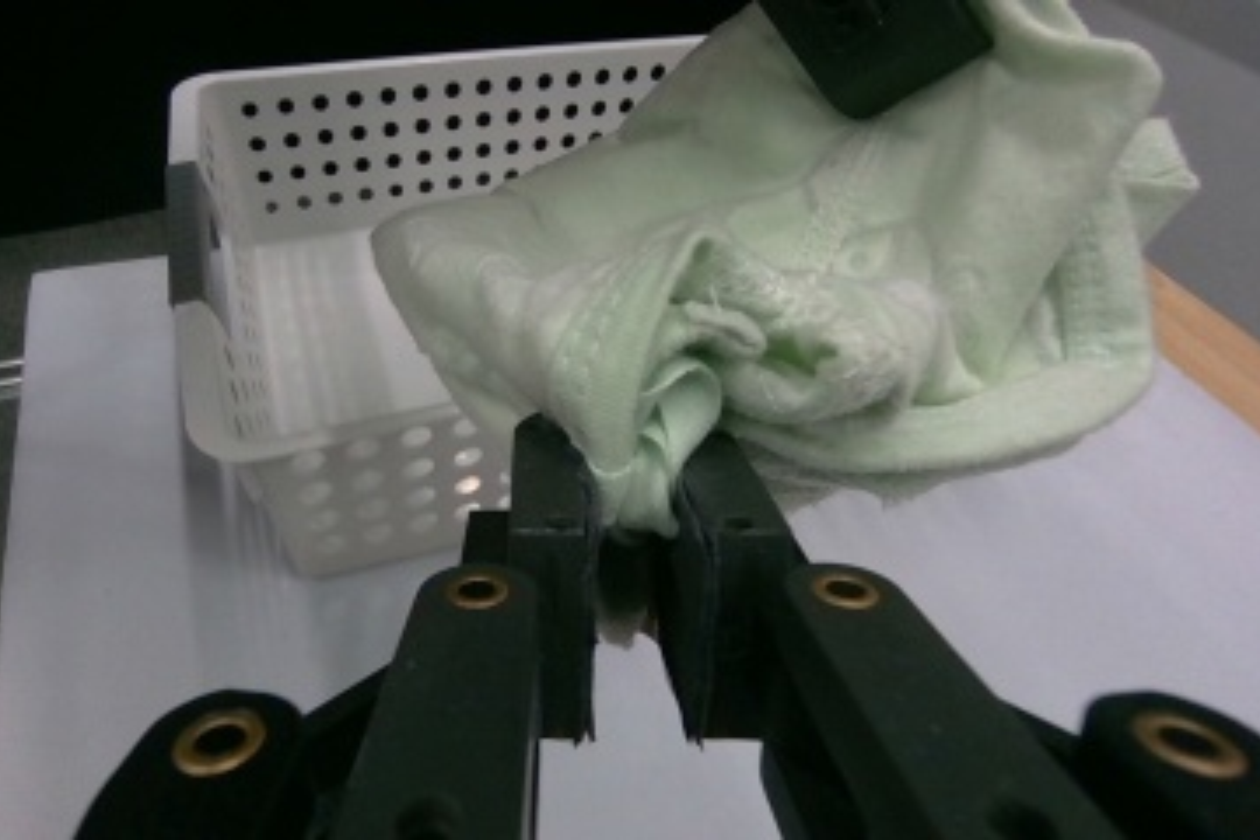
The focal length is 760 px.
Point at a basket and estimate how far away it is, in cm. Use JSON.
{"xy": [316, 148], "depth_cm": 34.5}
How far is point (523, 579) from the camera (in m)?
0.07
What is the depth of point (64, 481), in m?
0.28
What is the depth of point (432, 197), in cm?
38.1
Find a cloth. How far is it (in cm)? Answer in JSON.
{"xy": [803, 278], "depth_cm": 9.0}
